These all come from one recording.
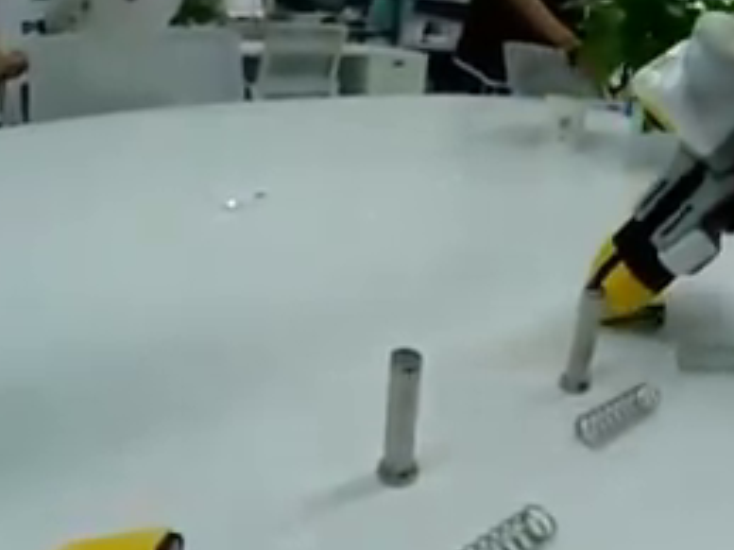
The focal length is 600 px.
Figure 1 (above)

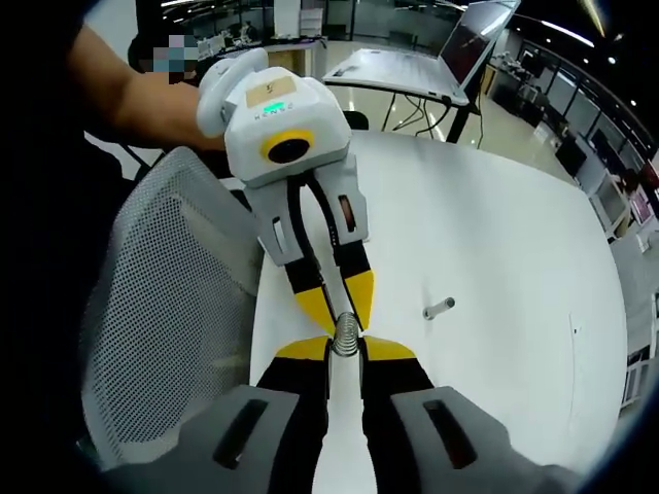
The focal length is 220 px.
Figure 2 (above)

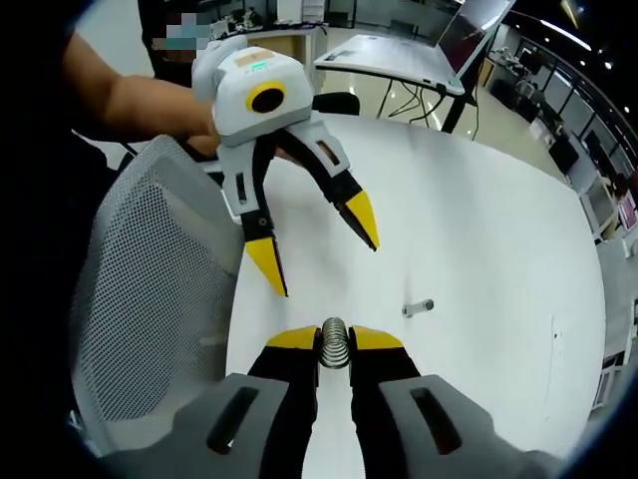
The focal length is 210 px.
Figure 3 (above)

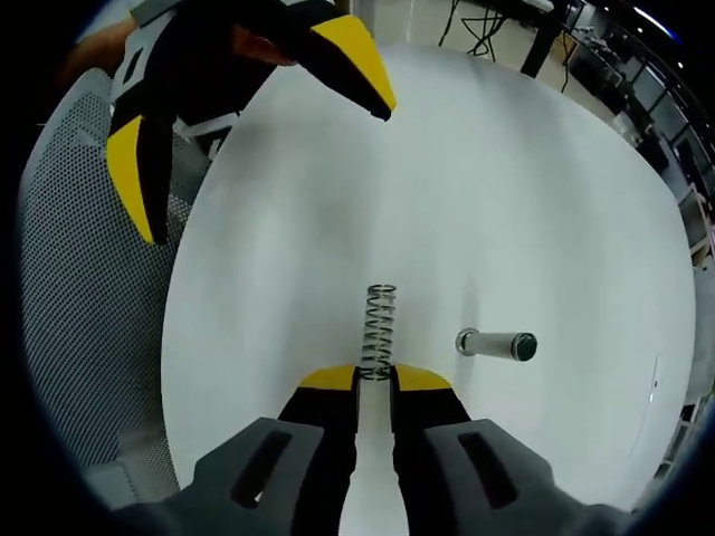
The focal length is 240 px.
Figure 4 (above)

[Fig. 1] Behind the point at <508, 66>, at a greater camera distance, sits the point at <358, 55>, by 158.7cm.
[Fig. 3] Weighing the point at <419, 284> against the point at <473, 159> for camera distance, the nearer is the point at <419, 284>.
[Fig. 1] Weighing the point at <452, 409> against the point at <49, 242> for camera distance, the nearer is the point at <452, 409>.
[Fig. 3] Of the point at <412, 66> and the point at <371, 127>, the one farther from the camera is the point at <371, 127>.
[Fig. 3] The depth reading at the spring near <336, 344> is 10.1cm.
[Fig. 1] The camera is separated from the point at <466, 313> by 37.7cm.
